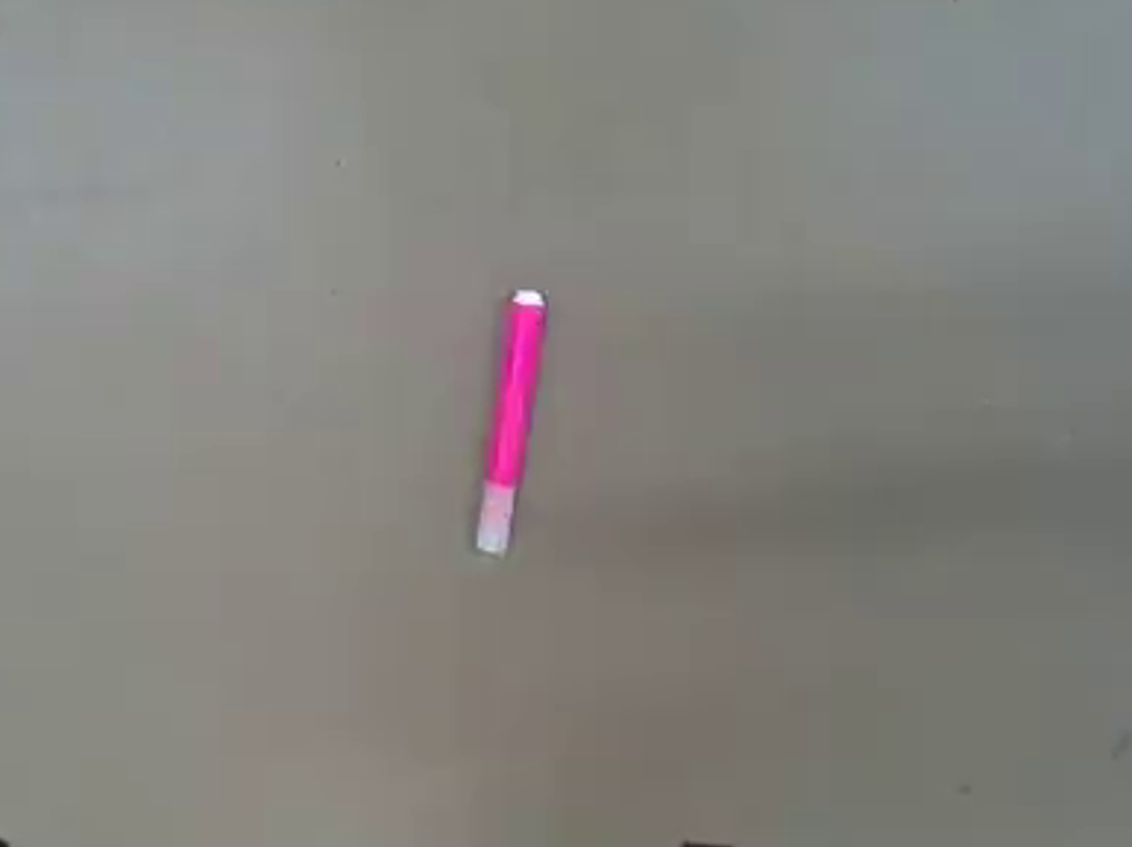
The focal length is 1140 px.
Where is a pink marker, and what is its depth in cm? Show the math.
Pixel: (520, 361)
Edge pixels: (494, 555), (530, 291)
Span in the image = √((530 - 494)² + (555 - 291)²) = 266 px
Real span ≈ 13.2 cm
Distance from the camera = focal length · real span / span in the image = 1140 · 13.2 / 266 = 56.6 cm
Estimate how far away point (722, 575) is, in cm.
58.8
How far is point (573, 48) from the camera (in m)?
0.534
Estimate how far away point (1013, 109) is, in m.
0.533
